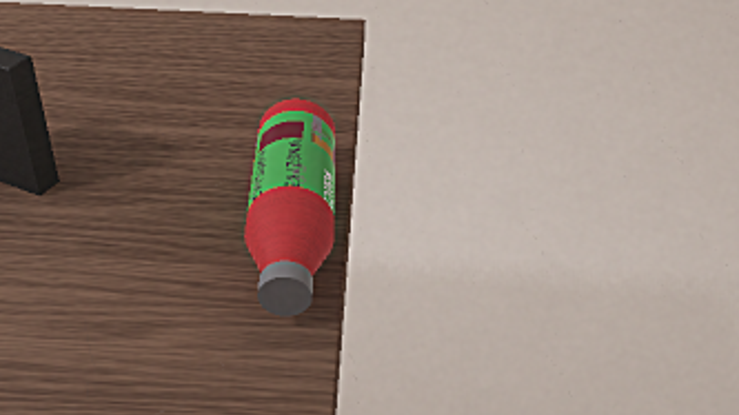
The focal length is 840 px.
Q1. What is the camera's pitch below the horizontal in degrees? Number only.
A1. 38

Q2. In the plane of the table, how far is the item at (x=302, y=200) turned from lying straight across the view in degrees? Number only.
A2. 89

